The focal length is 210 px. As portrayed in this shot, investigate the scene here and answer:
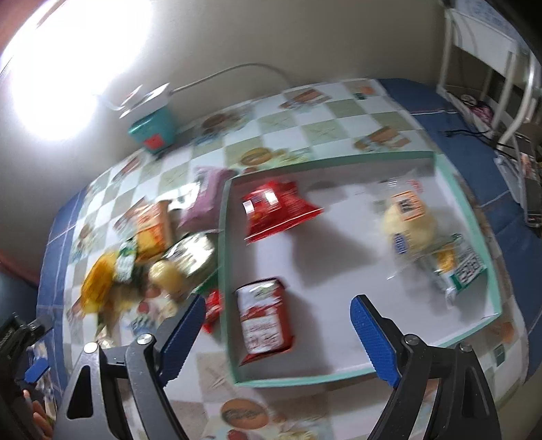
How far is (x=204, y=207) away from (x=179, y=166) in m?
0.166

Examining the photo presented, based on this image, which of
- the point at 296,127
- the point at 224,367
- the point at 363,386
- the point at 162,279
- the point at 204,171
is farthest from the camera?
the point at 296,127

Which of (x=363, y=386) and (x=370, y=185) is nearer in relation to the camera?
(x=363, y=386)

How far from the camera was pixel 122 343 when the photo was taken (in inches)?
8.17

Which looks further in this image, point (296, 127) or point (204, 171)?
point (296, 127)

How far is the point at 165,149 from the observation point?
0.399 m

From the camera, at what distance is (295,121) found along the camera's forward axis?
0.341 metres

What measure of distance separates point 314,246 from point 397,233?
0.089 m

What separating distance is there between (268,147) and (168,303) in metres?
0.266

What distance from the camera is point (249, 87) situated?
0.395 metres

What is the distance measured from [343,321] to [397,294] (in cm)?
6.3

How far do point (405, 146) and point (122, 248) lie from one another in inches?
17.94

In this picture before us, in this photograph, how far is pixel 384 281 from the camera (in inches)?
7.31

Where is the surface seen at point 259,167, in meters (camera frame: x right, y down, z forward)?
(-0.017, -0.077, 0.300)

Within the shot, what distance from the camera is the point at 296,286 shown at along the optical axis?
0.204 m

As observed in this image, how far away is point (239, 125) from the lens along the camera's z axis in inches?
14.66

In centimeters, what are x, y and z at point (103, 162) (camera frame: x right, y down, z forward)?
(-45.4, -16.9, 42.9)

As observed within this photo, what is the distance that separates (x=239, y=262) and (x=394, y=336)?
0.182m

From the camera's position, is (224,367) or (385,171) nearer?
(224,367)

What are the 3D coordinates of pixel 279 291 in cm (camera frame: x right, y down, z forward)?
(0.8, 6.3, 18.1)

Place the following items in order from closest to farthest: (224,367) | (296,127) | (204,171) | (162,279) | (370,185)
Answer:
1. (224,367)
2. (162,279)
3. (370,185)
4. (204,171)
5. (296,127)

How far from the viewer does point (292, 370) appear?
0.537 ft

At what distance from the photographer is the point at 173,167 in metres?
0.355
